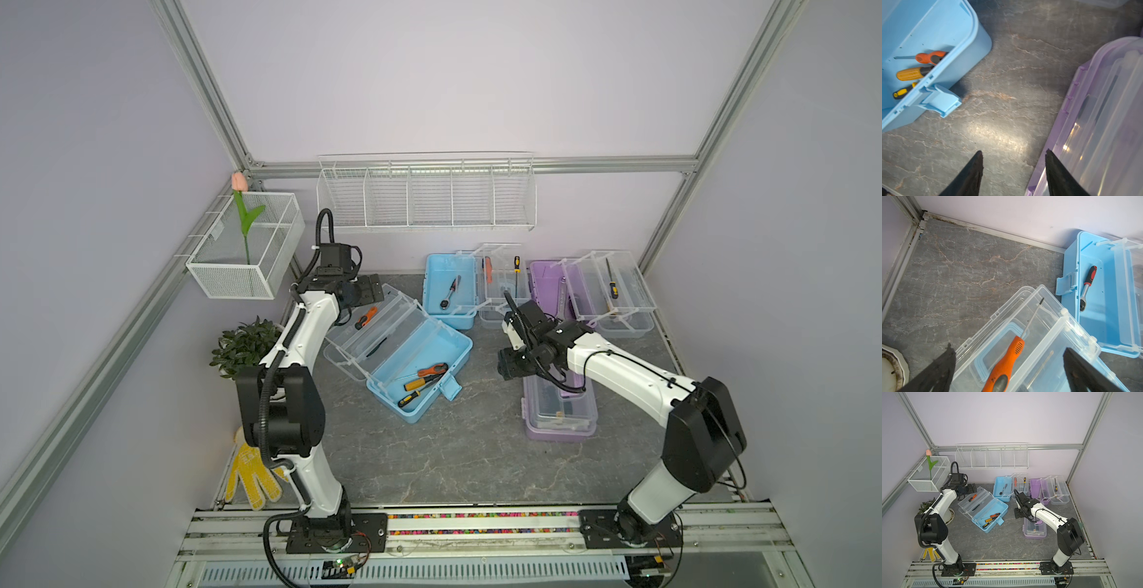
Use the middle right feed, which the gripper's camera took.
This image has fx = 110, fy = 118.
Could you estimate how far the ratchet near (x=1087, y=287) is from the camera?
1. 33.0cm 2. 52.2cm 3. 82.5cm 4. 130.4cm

1

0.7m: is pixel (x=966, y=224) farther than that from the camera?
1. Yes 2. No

2

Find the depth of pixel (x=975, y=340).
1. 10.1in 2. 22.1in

1

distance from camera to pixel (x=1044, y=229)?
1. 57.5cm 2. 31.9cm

2

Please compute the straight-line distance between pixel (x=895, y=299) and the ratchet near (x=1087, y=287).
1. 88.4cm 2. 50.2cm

2

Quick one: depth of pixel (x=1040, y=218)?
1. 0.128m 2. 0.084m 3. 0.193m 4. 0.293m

4

